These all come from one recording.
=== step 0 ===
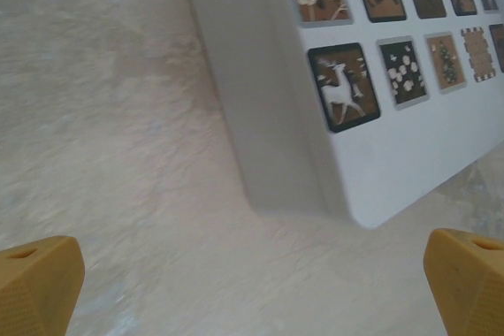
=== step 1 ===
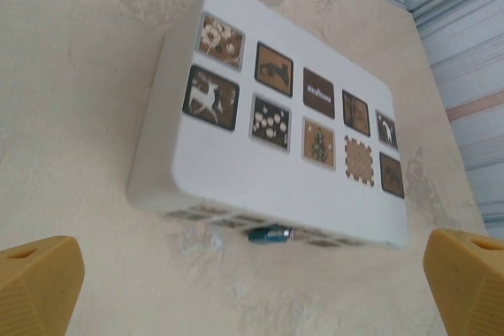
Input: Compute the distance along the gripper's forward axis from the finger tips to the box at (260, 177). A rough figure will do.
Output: approx. 13 cm
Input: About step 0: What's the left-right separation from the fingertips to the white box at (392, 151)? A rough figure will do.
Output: 7 cm to the right
